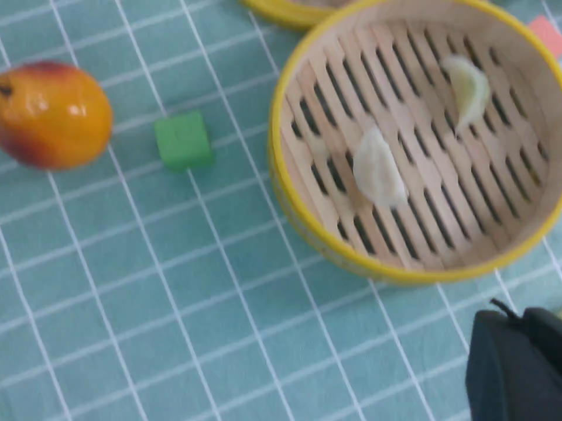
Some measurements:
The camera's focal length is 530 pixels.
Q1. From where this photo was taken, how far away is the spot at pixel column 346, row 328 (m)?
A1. 0.403 m

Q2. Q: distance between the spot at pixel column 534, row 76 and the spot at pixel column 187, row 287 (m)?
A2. 0.304 m

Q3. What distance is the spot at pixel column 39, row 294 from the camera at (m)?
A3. 0.403 m

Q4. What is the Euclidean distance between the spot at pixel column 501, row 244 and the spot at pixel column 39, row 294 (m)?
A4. 0.347 m

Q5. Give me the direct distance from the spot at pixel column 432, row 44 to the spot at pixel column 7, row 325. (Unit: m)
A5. 0.384 m

